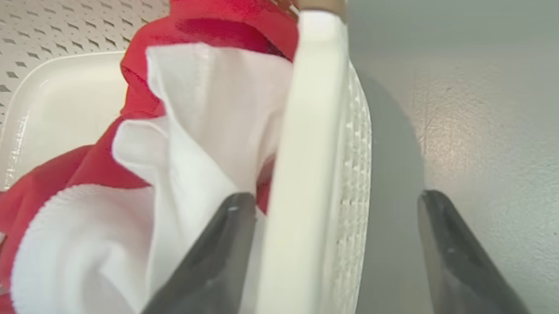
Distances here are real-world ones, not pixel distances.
The Euclidean distance from pixel [513, 191] to pixel [504, 117] measures 0.040 meters.
The Euclidean distance from pixel [541, 274] to pixel [415, 28] measures 0.153 meters.
Compared with pixel [451, 65], pixel [107, 36] is farther from the lens by 0.051 meters.
